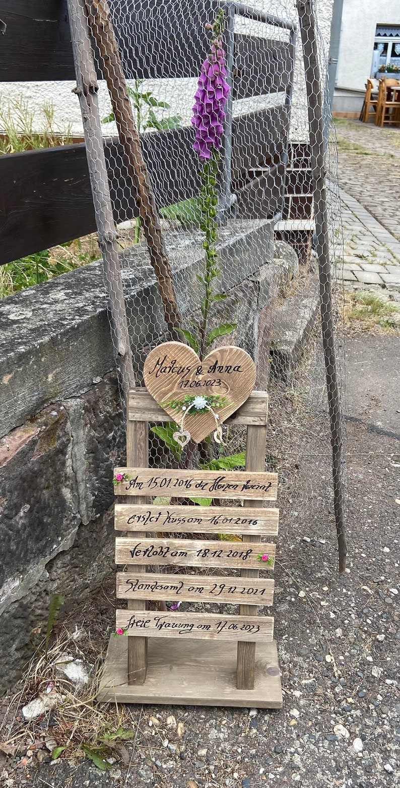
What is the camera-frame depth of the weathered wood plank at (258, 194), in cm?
330.1
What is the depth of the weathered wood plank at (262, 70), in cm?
284.8
